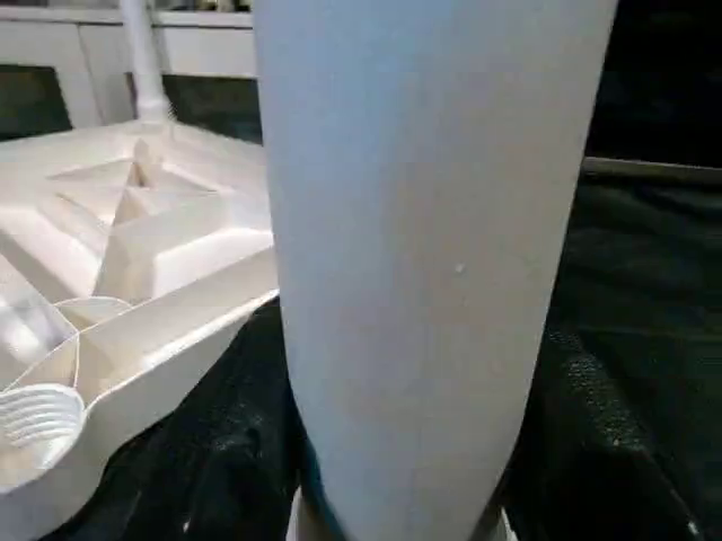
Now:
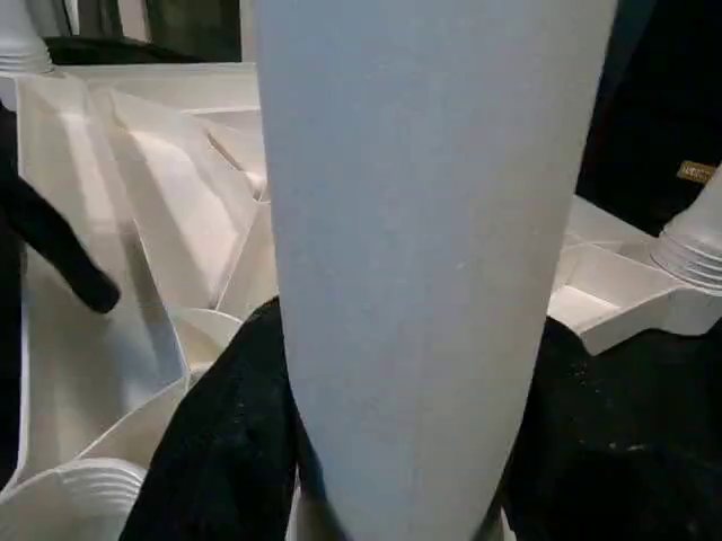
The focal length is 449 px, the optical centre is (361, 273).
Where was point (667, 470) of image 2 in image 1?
on the gripper
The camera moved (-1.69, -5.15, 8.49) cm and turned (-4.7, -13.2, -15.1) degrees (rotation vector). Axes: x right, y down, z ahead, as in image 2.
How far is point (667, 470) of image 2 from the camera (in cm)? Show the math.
In image 1: it moves with the camera, so can't triangulate
Estimated depth ≈ 5.3 cm
